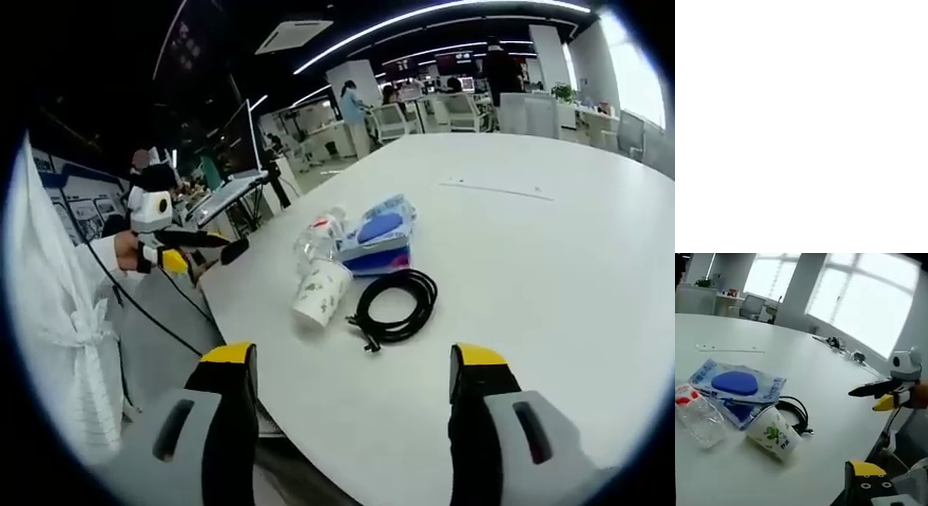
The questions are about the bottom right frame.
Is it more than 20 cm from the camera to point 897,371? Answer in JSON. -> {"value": true}
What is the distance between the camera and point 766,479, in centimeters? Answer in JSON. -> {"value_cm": 22.5}
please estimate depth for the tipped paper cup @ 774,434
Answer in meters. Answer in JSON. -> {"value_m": 0.255}
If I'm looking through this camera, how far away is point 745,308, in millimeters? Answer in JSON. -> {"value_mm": 2940}
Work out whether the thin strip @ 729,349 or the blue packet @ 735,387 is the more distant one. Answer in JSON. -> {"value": "thin strip"}
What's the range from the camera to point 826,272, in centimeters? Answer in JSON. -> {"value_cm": 263.9}
